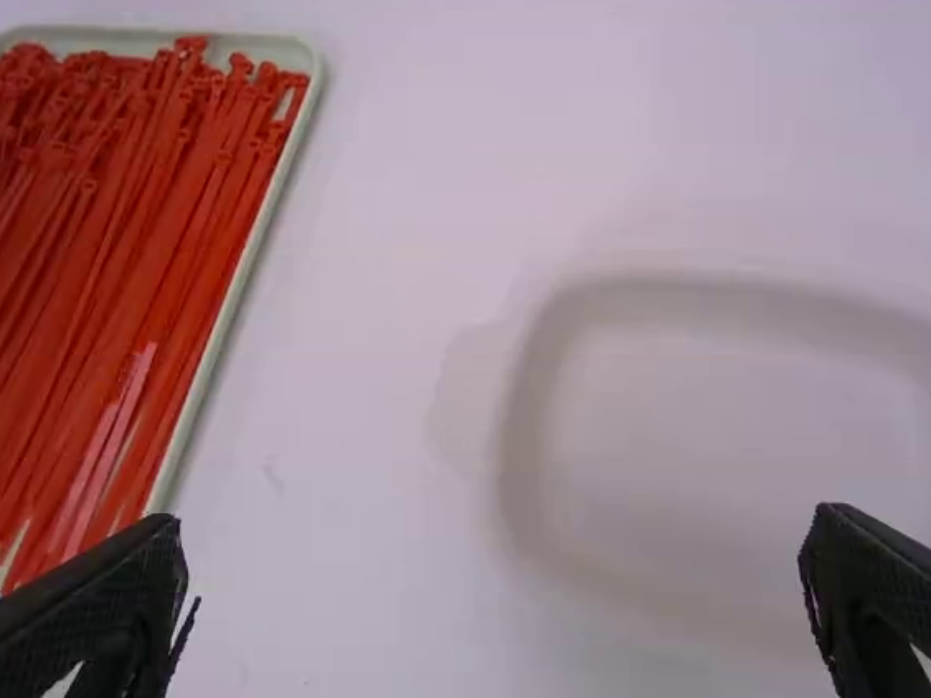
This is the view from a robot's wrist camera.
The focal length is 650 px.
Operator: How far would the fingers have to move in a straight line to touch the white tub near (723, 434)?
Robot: 204 mm
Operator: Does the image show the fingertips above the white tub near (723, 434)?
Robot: no
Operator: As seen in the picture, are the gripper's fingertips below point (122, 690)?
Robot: no
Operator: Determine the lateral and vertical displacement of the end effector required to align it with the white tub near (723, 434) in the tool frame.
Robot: right 96 mm and down 94 mm
